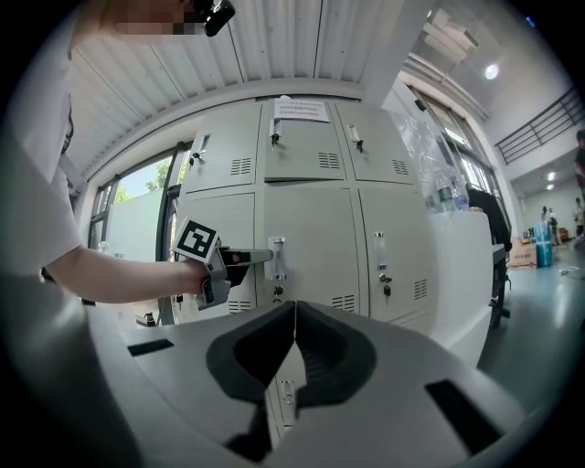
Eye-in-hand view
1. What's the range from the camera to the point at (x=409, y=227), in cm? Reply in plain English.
The distance from the camera to the point at (x=409, y=227) is 38.6 centimeters.
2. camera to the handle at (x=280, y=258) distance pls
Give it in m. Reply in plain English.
The range from the camera to the handle at (x=280, y=258) is 0.363 meters.
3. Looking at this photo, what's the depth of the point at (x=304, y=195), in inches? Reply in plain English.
The depth of the point at (x=304, y=195) is 15.6 inches.
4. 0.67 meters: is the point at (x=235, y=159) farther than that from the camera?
No.
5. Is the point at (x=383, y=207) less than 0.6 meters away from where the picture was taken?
Yes.
